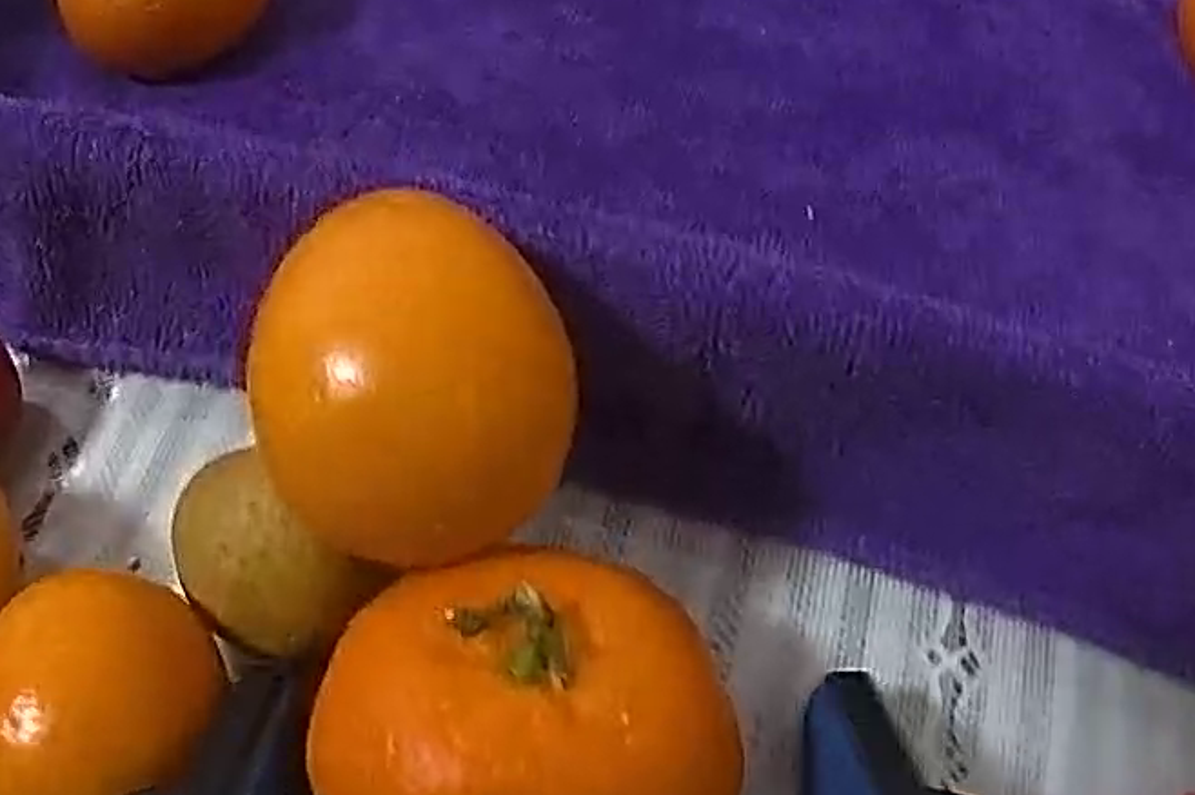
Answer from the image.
In this image, the depth of the purple terry-cloth towel at column 781, row 22 is roughly 20.1 cm.
The tangerine at column 407, row 374 sits 9.7 cm from the camera.
The physical width of the tangerine at column 407, row 374 comes out to 3.4 cm.
